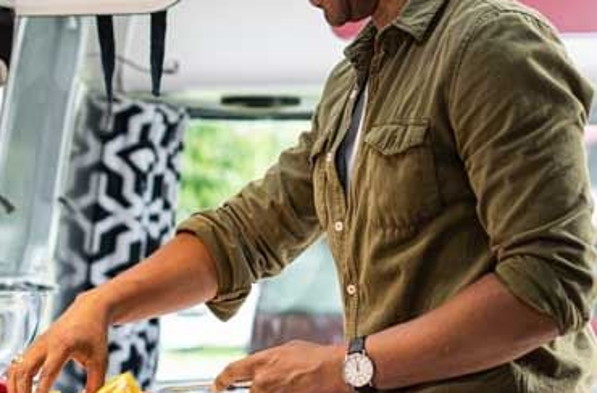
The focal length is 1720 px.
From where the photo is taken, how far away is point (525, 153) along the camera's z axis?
2147 millimetres

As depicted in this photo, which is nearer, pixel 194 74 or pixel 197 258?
pixel 197 258

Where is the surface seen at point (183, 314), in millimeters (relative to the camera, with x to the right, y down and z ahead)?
(-393, 404, 5887)

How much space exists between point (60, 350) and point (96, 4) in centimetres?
111

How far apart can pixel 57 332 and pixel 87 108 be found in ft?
9.57

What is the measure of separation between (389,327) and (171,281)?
58 cm

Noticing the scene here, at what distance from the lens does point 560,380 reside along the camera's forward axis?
2286 mm

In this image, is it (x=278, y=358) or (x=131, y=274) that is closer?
(x=278, y=358)

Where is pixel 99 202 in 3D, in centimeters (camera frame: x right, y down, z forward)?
(-64, 2, 555)

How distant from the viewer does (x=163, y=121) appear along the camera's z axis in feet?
18.6

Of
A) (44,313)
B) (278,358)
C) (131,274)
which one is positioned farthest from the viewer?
(44,313)

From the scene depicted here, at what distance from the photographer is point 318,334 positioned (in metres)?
6.00

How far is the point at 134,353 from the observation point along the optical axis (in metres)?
5.65

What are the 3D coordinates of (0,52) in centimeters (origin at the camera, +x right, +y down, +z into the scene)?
(-62, -30, 361)

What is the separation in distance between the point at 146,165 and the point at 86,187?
209 millimetres

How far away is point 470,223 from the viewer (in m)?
2.28

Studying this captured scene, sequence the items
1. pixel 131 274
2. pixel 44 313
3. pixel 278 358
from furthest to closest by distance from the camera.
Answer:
pixel 44 313 > pixel 131 274 > pixel 278 358

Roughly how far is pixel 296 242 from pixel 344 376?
678 mm

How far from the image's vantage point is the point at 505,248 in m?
2.16

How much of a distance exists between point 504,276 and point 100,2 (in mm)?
1658

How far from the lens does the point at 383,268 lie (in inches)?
91.3

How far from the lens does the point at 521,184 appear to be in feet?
7.02
